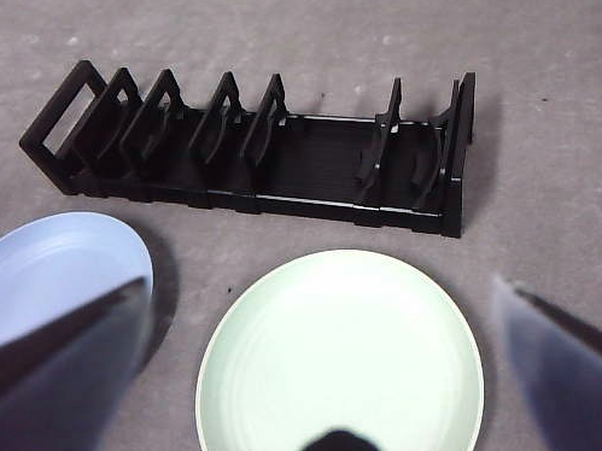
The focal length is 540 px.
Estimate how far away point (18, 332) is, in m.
0.47
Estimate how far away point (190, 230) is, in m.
0.51
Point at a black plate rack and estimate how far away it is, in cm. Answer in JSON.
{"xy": [380, 170], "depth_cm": 46.6}
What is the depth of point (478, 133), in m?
0.52
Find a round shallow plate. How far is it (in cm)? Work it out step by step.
Pixel: (345, 339)
Opposite edges: (202, 364), (480, 364)
Apparent span = 480 - 202 = 278 px
Real span: about 20.3 cm
Depth = focal length * real span / apparent span = 540 * 20.3 / 278 = 39.4 cm
